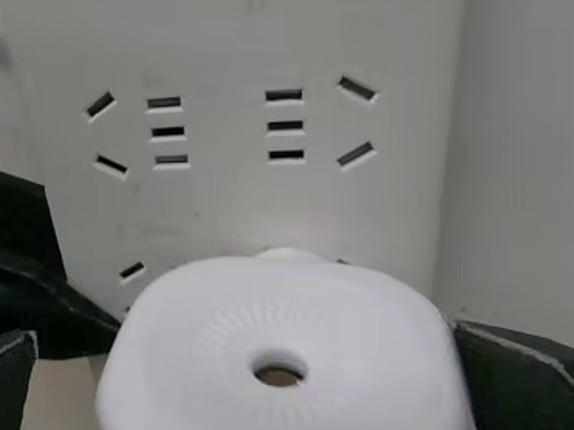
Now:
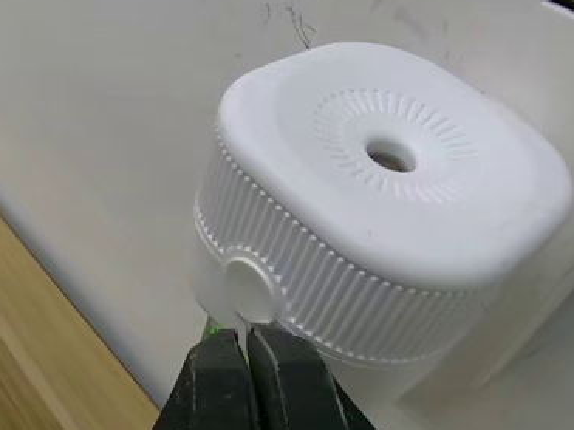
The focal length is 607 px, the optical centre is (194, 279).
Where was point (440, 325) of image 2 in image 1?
moved
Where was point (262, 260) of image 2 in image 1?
moved
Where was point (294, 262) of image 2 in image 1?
moved
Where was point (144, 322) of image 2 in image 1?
hidden
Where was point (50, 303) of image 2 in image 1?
out of view
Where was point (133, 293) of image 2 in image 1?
out of view
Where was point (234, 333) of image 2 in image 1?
on the gripper
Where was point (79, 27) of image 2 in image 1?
out of view
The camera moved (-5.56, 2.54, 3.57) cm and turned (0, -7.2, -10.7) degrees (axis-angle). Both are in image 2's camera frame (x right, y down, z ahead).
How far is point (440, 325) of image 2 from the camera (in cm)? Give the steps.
Match in image 1: it moved, so can't triangulate
Depth by eye: about 9.2 cm
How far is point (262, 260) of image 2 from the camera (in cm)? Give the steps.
Match in image 1: it moved, so can't triangulate
Depth by eye: about 9.6 cm
